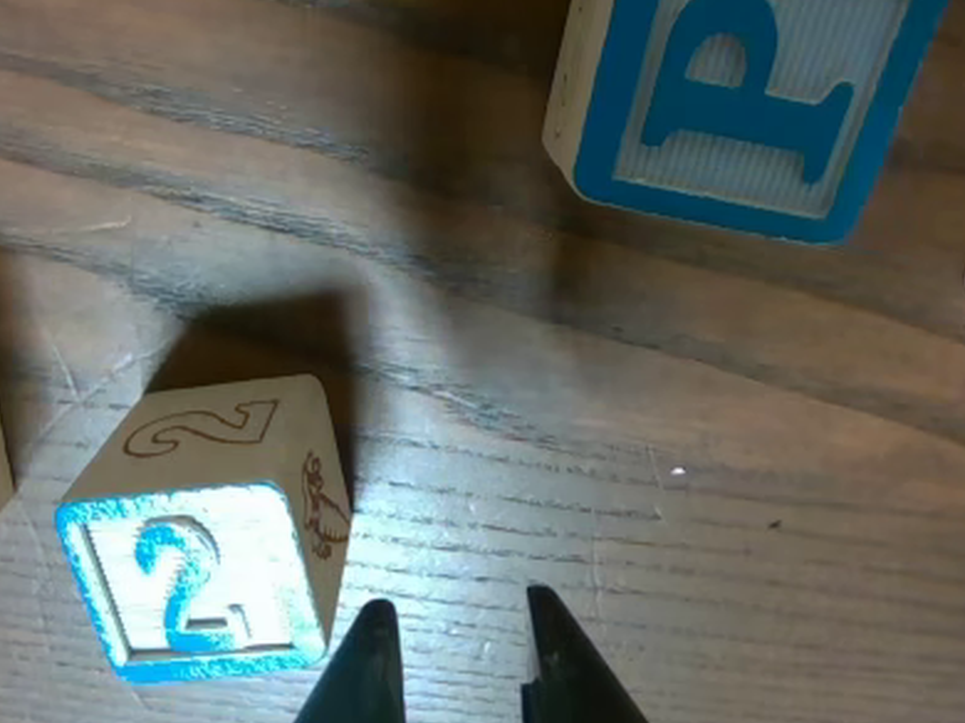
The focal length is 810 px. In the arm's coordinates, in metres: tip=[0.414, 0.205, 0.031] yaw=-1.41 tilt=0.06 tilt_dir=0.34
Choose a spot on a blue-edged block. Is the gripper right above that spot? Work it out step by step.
Blue-edged block: at (191, 583)
Where the gripper would land: (443, 499)
Error right in the picture ≈ -0.032 m
Error up in the picture ≈ 0.005 m, ignoring height (the point only appears below the landing spot because of the viewpoint)
Picture right, in the arm's axes = (cos(yaw), sin(yaw)) = (cos(-1.41), sin(-1.41)) = (0.160, -0.987)
Picture up, in the arm's axes = (-sin(yaw), cos(yaw)) = (0.987, 0.160)
Move = error right * picture right + error up * picture up = -0.032 * (0.160, -0.987) + 0.005 * (0.987, 0.160) = (0.000, 0.032) m
Target = tip + move = (0.414, 0.205) + (0.000, 0.032) = (0.414, 0.237) m
Distance to move = sqrt(0.000^2 + 0.032^2) = 0.032 m
Lined up (within 0.02 m)? 0.032 >= 0.02, so no
